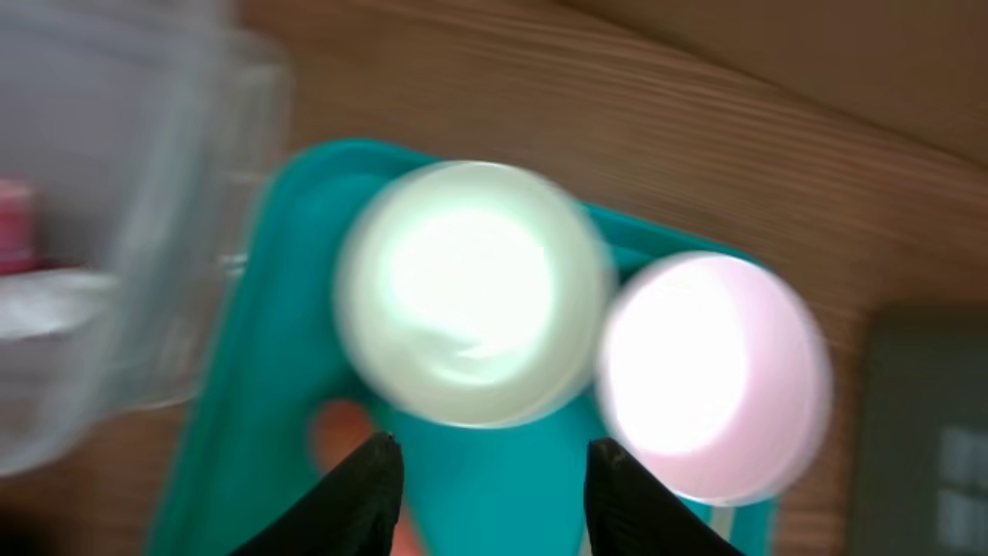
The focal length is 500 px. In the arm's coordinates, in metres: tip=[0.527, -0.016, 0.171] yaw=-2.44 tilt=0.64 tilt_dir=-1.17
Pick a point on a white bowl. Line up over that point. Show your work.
White bowl: pixel (474, 278)
Spot straight below the gripper: (429, 398)
Error right in the picture ≈ 0.021 m
Error up in the picture ≈ 0.054 m
Picture right, in the arm's axes = (cos(yaw), sin(yaw)) = (cos(-2.44), sin(-2.44)) = (-0.764, -0.645)
Picture up, in the arm's axes = (-sin(yaw), cos(yaw)) = (0.645, -0.764)
Move = error right * picture right + error up * picture up = 0.021 * (-0.764, -0.645) + 0.054 * (0.645, -0.764) = (0.019, -0.055) m
New position = tip + move = (0.527, -0.016) + (0.019, -0.055) = (0.546, -0.071) m
Distance to move = sqrt(0.019^2 + (-0.055)^2) = 0.058 m
Lined up to begin with (within 0.02 m)? 0.058 >= 0.02, so no
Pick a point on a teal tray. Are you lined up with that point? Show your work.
Teal tray: pixel (491, 479)
Spot straight below the gripper: (429, 398)
Error right in the picture ≈ 0.038 m
Error up in the picture ≈ -0.045 m
Picture right, in the arm's axes = (cos(yaw), sin(yaw)) = (cos(-2.44), sin(-2.44)) = (-0.764, -0.645)
Picture up, in the arm's axes = (-sin(yaw), cos(yaw)) = (0.645, -0.764)
Move = error right * picture right + error up * picture up = 0.038 * (-0.764, -0.645) + (-0.045) * (0.645, -0.764) = (-0.058, 0.010) m
New position = tip + move = (0.527, -0.016) + (-0.058, 0.010) = (0.469, -0.006) m
Distance to move = sqrt((-0.058)^2 + 0.010^2) = 0.059 m
Lined up (within 0.02 m)? 0.059 >= 0.02, so no
